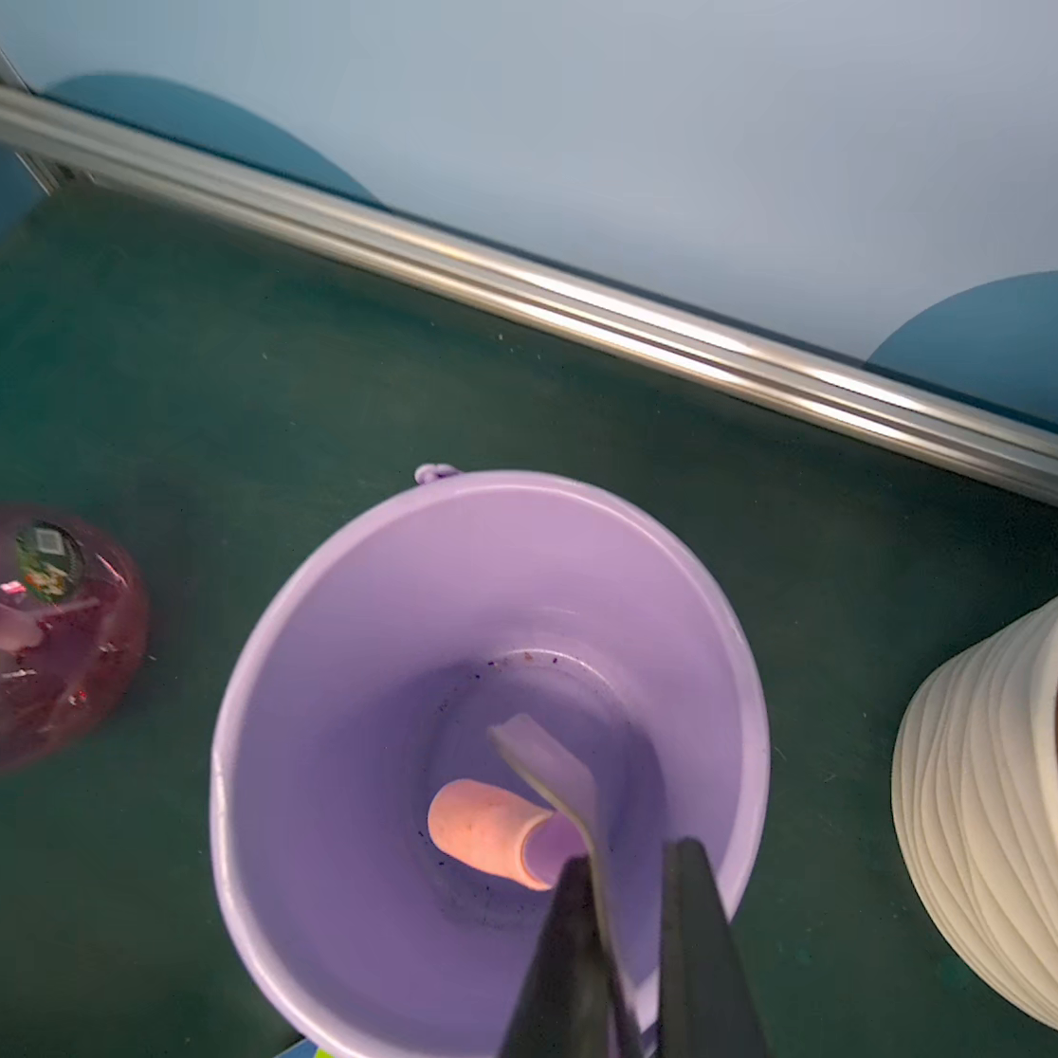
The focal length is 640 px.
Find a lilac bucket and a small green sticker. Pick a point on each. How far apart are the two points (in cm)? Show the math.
Lilac bucket: pixel (507, 594), depth ≈ 36.2 cm
Small green sticker: pixel (52, 562), depth ≈ 33.7 cm
Gap in the image plane ≈ 23.9 cm
Depth gap = 36.2 - 33.7 = 2.5 cm
Distance = sqrt(gap in the image plane^2 + depth gap^2) = sqrt(23.9^2 + 2.5^2) = 24.0 cm
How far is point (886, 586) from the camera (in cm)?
46.7
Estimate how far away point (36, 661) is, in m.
0.339
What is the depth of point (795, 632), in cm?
45.2
